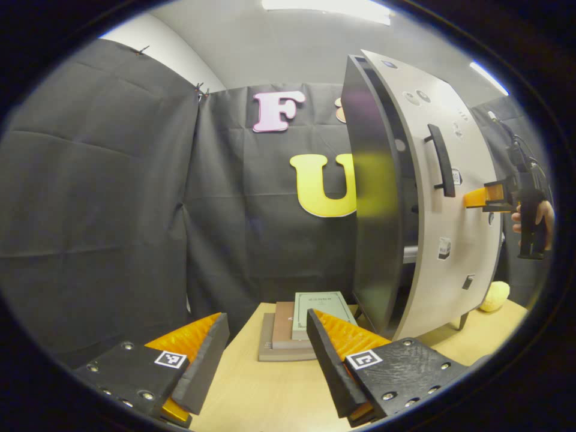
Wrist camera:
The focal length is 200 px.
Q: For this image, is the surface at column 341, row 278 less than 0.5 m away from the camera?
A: no
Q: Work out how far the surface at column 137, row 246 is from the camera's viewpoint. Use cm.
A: about 56.7 cm
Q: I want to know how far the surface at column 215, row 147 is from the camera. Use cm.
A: about 93.1 cm
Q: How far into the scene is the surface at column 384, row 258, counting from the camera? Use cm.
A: about 41.6 cm
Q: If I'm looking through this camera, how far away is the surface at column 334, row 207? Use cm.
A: about 86.3 cm
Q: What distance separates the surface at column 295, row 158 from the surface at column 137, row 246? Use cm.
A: about 84.0 cm
